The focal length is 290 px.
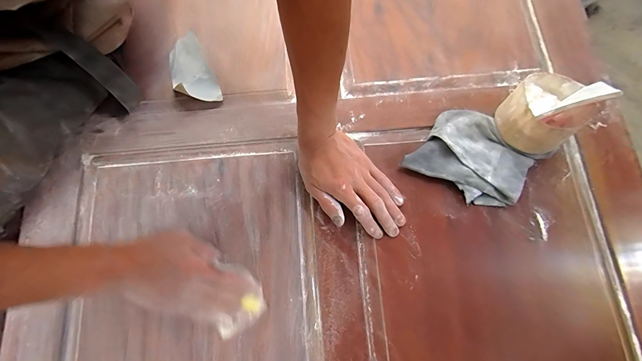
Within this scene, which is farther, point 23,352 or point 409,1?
point 409,1

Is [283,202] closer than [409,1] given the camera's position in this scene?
Yes

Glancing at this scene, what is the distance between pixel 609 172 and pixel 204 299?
1.921 feet

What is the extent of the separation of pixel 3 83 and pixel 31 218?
18.5 cm

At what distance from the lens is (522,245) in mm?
401

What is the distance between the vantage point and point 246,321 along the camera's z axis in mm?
380

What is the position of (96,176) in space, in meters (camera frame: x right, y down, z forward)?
(-0.334, -0.005, 0.438)

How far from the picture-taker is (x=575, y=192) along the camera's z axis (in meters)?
0.41

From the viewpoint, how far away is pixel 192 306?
0.38 meters

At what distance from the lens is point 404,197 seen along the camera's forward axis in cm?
42.0

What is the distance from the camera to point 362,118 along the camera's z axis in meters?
0.45

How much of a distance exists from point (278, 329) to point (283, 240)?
0.371ft

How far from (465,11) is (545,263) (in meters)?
0.41

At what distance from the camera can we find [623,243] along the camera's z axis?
0.40m

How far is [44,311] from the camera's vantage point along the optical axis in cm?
38.7

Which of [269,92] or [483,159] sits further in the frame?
[269,92]

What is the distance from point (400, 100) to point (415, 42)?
10.9 cm

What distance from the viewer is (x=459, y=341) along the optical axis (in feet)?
1.26

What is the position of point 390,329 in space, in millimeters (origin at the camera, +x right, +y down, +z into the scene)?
(90, 193, 382)

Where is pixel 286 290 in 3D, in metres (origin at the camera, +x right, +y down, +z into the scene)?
(-0.046, 0.148, 0.394)

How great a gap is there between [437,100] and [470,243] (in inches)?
8.56
